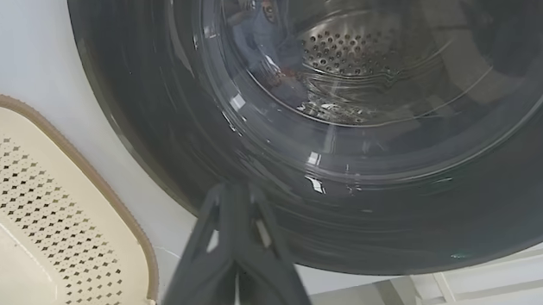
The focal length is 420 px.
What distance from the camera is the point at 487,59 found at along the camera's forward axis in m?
0.345

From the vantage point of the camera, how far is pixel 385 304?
150.4 centimetres

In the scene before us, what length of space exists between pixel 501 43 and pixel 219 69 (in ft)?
0.769

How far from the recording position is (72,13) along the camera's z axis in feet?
1.020

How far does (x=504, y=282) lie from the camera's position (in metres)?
1.497

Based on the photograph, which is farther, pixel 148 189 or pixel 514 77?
pixel 148 189

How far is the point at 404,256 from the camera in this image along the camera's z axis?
40.8cm

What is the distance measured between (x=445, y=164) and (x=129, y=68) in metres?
0.283

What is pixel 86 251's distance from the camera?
0.484m

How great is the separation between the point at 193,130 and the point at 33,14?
0.180 metres

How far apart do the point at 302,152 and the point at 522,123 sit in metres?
0.187

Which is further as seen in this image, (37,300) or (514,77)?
(37,300)

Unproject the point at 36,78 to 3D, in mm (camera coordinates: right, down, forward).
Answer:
(-232, -72, 394)

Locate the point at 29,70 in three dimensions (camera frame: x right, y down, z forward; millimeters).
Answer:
(-236, -80, 389)

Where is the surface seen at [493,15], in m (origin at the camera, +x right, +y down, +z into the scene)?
(0.174, -0.108, 0.327)

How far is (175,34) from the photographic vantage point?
33.3 centimetres

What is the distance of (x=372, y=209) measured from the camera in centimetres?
40.0

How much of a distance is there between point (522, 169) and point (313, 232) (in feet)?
0.610

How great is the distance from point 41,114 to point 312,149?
28.0cm

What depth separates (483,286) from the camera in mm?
1525
